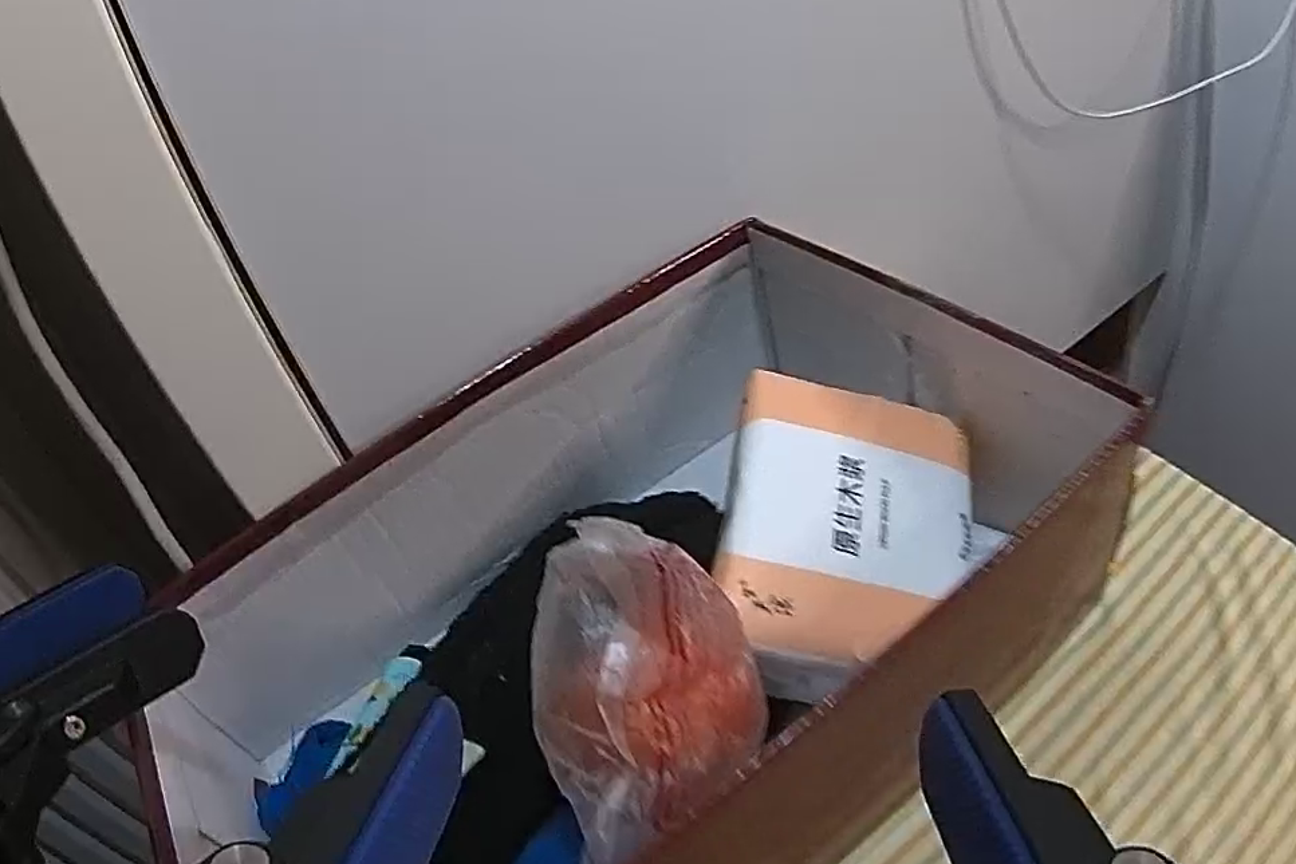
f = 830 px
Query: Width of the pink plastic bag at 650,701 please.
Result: Somewhere near 5.2 cm.
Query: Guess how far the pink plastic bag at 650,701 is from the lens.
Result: About 17.4 cm.
